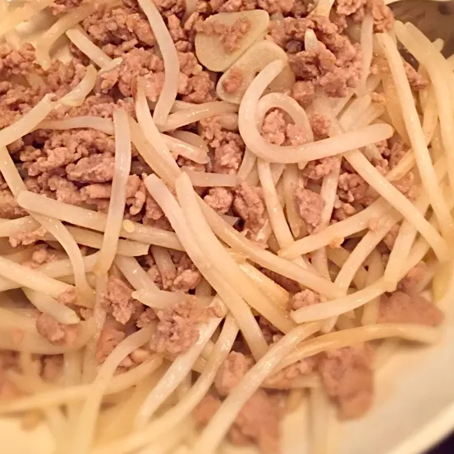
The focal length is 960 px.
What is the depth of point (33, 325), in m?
0.225
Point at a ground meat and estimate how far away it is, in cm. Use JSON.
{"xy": [249, 420], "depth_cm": 20.9}
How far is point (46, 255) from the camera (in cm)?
22.9
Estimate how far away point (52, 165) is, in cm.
23.1
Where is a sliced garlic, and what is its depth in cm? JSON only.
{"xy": [250, 70], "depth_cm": 23.8}
